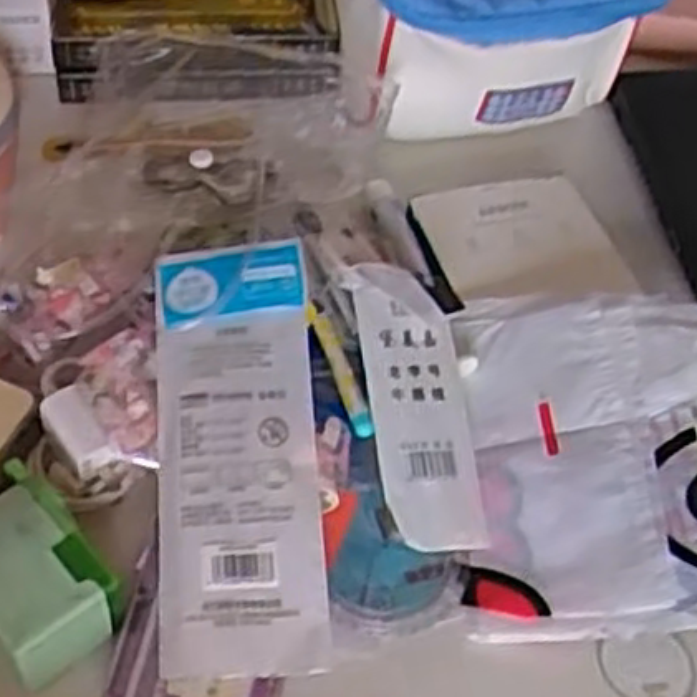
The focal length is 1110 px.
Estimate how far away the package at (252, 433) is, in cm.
50.6
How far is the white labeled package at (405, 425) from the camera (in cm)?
54.3
